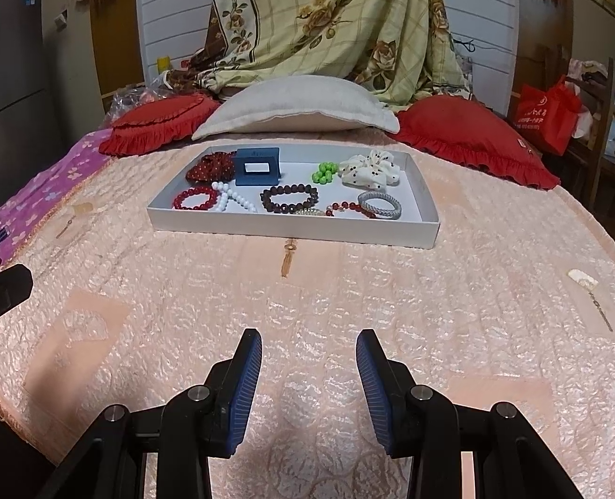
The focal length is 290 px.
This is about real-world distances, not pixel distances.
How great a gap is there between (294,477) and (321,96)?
587mm

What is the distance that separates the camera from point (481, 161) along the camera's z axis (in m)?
0.47

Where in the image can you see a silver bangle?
(379, 205)

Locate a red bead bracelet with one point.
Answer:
[194,199]

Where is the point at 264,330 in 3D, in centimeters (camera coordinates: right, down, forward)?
(-3.4, 6.4, 22.1)

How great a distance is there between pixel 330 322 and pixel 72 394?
231mm

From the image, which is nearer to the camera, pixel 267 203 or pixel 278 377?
pixel 278 377

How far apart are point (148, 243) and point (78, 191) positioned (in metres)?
0.34

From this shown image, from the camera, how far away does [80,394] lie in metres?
0.16

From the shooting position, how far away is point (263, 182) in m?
0.40

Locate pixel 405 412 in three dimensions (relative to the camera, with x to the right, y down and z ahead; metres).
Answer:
(0.027, 0.045, 0.068)

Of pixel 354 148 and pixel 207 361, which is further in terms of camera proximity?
pixel 354 148

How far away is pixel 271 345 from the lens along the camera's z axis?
0.21 meters

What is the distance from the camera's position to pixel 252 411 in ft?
0.55

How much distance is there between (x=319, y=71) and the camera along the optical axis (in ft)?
2.76

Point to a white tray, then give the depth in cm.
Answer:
[292,231], 30.8 cm

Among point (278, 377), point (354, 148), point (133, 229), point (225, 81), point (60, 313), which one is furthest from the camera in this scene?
point (225, 81)

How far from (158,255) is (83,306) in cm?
10.4

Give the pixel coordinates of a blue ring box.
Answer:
(257, 166)

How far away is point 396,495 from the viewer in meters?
0.12

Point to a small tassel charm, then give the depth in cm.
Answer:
[288, 255], 29.0 cm

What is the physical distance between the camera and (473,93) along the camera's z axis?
1.01 meters

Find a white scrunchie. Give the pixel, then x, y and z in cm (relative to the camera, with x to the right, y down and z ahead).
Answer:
(370, 171), at (8.3, -10.4, 37.2)
